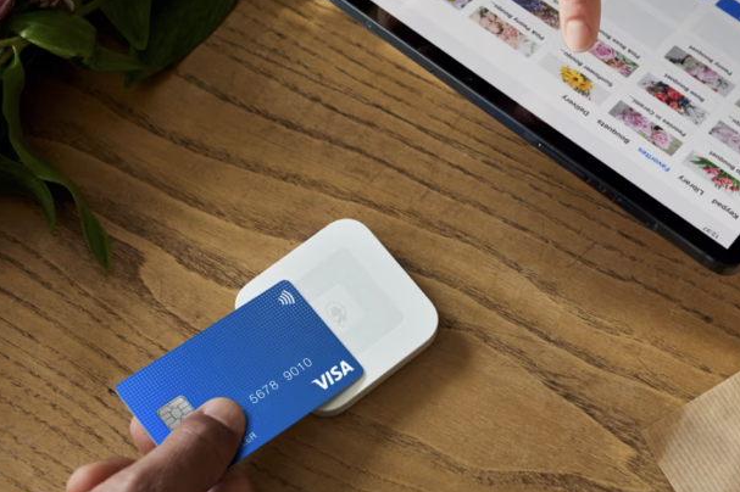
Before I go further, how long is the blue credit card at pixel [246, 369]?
3.7 inches.
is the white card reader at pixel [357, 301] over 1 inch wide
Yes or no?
Yes.
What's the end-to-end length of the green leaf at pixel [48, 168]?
4.0 inches.
